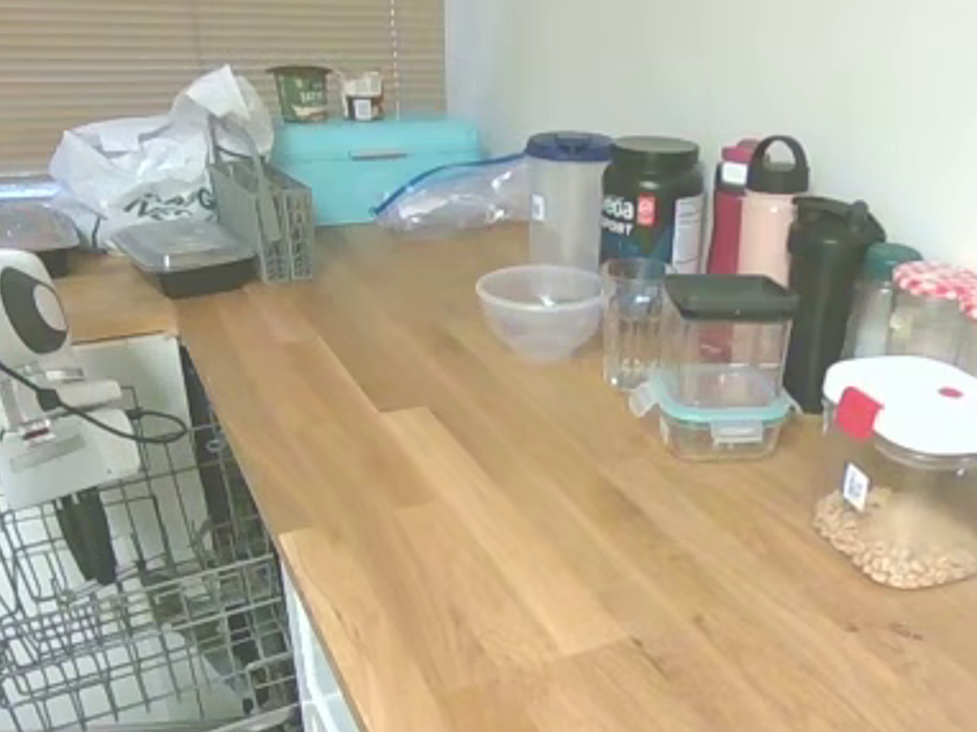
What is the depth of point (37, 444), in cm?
103.8
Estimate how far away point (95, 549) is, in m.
1.047
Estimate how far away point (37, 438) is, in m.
1.018
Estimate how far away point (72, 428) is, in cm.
99.8
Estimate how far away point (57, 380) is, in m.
1.015
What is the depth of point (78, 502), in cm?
103.4
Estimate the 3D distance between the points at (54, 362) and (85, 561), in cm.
20.9
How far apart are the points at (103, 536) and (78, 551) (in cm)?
3.1
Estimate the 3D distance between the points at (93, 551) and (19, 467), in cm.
13.0
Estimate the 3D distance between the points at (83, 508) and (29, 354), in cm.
17.1
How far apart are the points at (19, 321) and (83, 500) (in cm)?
19.9
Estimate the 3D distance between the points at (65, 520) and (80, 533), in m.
0.027
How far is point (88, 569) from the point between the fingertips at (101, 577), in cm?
1.5
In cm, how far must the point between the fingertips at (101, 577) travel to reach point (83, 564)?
2.2
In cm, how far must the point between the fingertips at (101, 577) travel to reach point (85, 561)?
2.2
